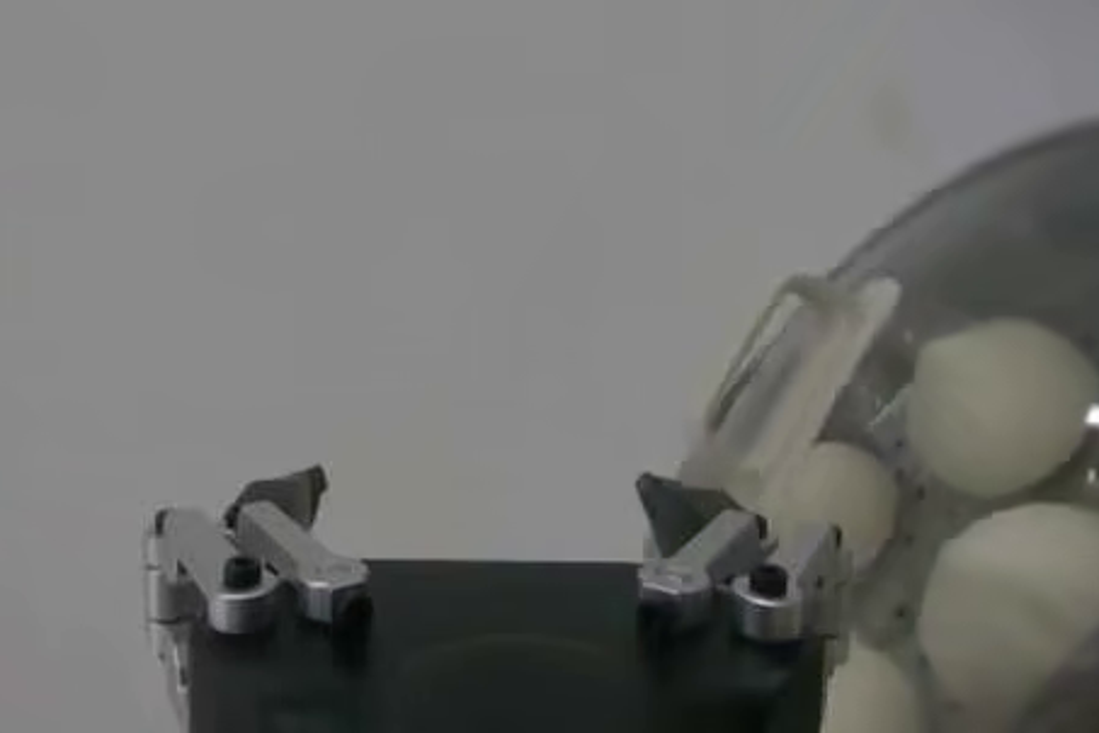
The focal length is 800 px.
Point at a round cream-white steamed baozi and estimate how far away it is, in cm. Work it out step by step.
Location: (1008, 384)
Endpoints: (956, 487), (1037, 324)
Span in the image = √((1037 − 956)² + (487 − 324)²) = 182 px
Physical span ≈ 7.7 cm
Distance from the camera = focal length × physical span ÷ span in the image = 800 × 7.7 ÷ 182 = 33.8 cm
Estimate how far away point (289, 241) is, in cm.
66.7
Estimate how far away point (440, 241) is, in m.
0.67
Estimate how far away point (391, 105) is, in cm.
68.2
